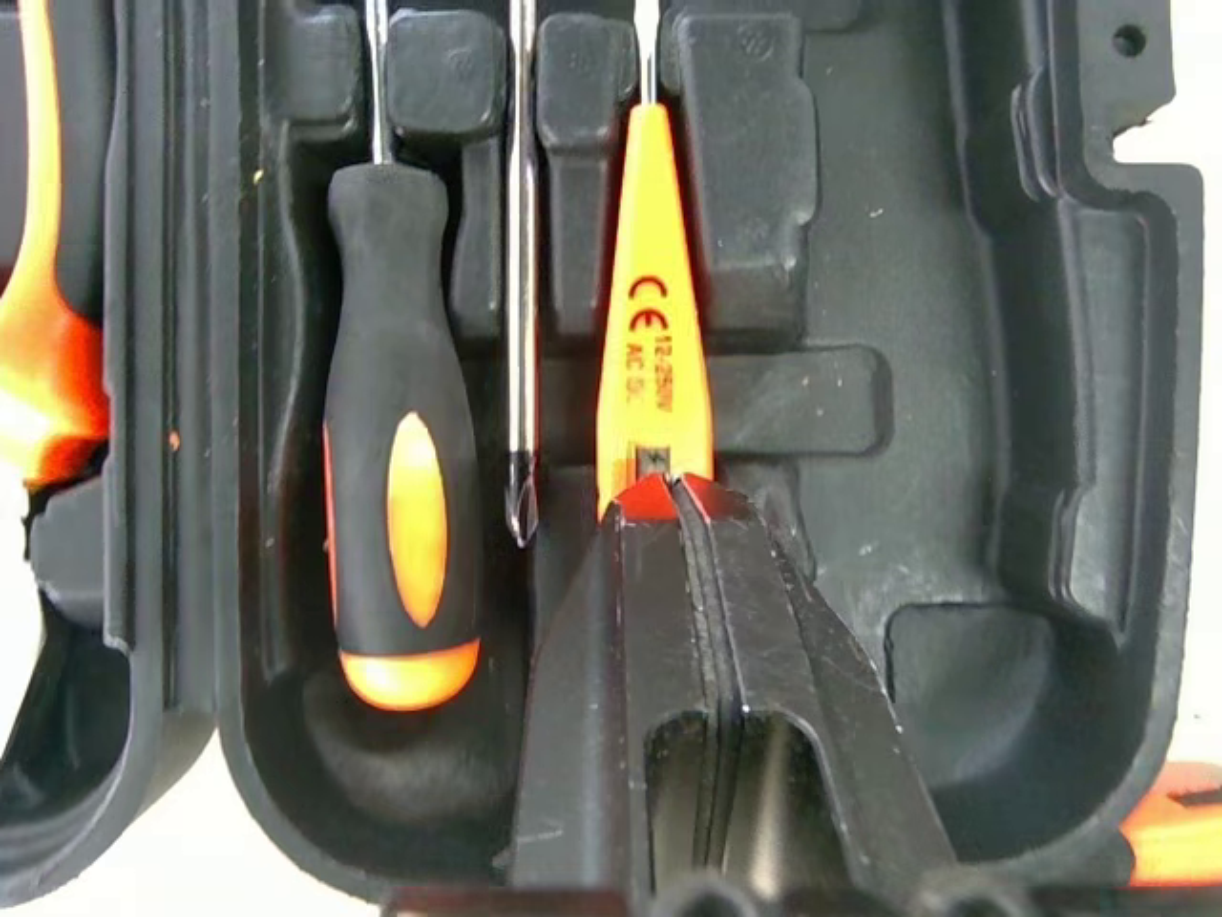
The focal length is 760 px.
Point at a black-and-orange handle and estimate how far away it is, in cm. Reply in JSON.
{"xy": [396, 434], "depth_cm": 10.9}
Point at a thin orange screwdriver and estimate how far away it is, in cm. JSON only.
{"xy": [655, 411], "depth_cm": 11.2}
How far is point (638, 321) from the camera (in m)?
0.112
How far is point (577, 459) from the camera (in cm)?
12.1
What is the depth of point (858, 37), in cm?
12.8
